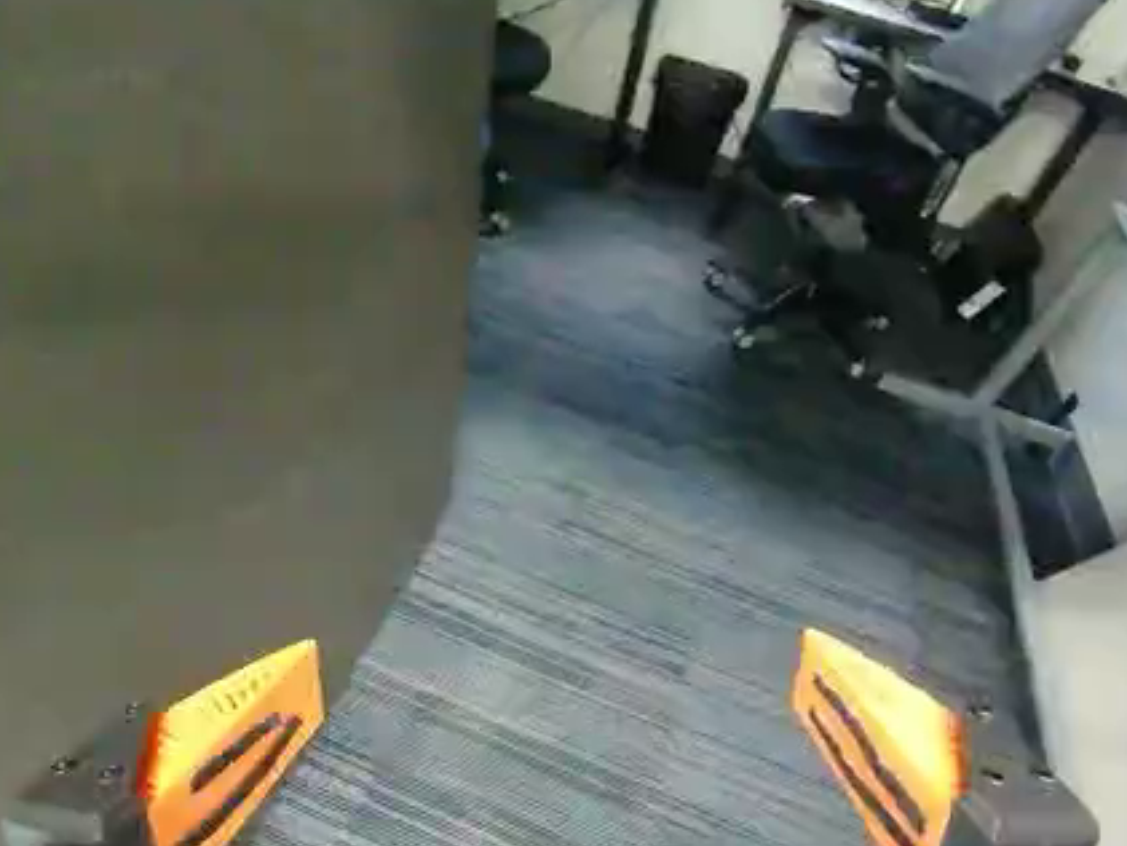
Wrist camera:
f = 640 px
the black bin_width ... 0.32 m
the black bin camera depth ... 2.51 m
